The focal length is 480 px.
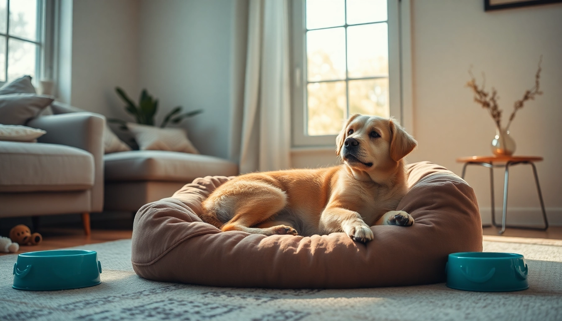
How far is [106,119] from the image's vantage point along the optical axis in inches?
186

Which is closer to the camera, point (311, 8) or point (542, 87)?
point (542, 87)

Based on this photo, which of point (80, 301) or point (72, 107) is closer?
point (80, 301)

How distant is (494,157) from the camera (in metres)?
3.48

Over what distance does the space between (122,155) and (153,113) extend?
1215mm

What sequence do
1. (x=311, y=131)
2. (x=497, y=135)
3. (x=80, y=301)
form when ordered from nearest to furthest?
(x=80, y=301) → (x=497, y=135) → (x=311, y=131)

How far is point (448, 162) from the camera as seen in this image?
13.7 feet

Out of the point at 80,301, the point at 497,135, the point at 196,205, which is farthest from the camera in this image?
the point at 497,135

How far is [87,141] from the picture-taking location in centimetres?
330

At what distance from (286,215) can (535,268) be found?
1.06 m

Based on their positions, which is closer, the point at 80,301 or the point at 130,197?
the point at 80,301

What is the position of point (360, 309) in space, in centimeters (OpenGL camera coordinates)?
(20, -37, -119)

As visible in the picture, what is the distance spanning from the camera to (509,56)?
4.03m

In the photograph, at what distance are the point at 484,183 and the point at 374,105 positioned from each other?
3.87ft

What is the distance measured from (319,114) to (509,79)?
1679 mm

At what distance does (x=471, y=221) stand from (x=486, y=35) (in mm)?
2922

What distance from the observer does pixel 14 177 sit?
2719 mm

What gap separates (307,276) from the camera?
1.45m

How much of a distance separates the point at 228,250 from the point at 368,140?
80 centimetres

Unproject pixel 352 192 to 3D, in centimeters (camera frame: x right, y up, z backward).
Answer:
(30, -14, -202)

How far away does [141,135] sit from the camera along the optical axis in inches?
174

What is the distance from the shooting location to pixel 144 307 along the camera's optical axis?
1.24 m

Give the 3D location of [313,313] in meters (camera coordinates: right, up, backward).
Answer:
(0.08, -0.37, -1.16)
